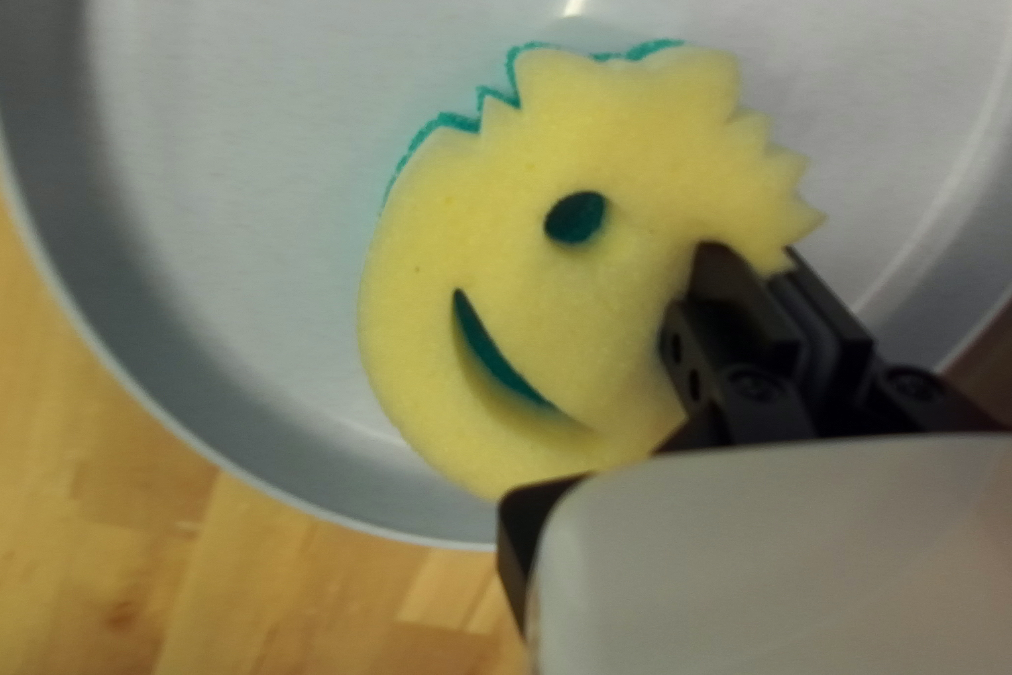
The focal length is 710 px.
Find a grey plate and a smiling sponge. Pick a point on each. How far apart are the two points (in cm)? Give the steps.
Grey plate: pixel (212, 82), depth ≈ 15.8 cm
Smiling sponge: pixel (507, 339), depth ≈ 14.9 cm
Offset in the image plane ≈ 8.6 cm
Depth offset = 15.8 − 14.9 = 0.9 cm
Straight-line distance = √(offset in the image plane² + depth offset²) = √(8.6² + 0.9²) = 8.6 cm
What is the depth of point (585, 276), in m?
0.145
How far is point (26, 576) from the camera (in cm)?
21.4
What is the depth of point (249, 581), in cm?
22.7
